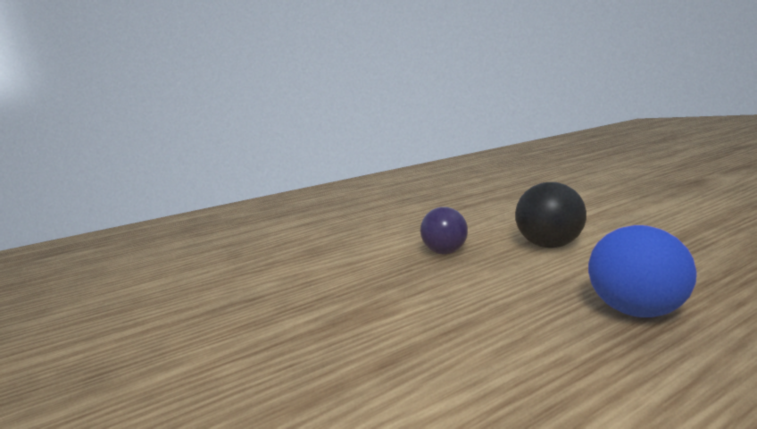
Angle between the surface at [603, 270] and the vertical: 14 degrees
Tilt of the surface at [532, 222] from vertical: 1 degree
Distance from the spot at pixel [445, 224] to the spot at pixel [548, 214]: 8 centimeters
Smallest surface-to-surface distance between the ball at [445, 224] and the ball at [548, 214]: 4 centimeters
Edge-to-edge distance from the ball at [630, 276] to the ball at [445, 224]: 11 centimeters
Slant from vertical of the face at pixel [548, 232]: 15 degrees
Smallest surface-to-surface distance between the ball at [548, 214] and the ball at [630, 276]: 6 centimeters
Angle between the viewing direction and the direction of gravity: 75 degrees
